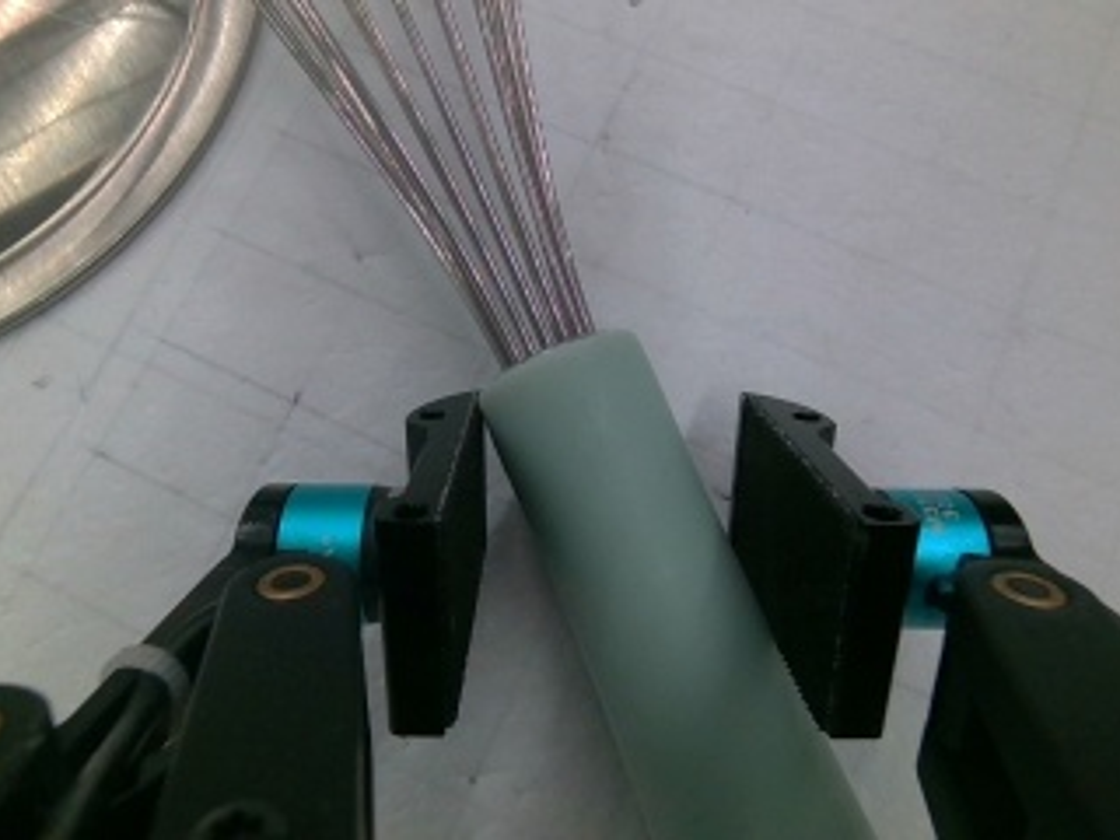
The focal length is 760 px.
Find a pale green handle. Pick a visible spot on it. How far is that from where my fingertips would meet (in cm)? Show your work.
Where the fingertips would meet: pixel (604, 470), depth ≈ 11.4 cm
Pale green handle: pixel (726, 757), depth ≈ 7.8 cm
Ahead = object depth - fingertip depth = 7.8 - 11.4 = -3.6 cm
Right of the fingertips ≈ 1.0 cm
Down from the fingertips ≈ 2.7 cm
Distance = sqrt(ahead^2 + right^2 + down^2) = sqrt((-3.6)^2 + 1.0^2 + 2.7^2) = 4.6 cm
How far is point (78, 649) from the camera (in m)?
0.109
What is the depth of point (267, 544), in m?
0.074
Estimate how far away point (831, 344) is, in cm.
11.7
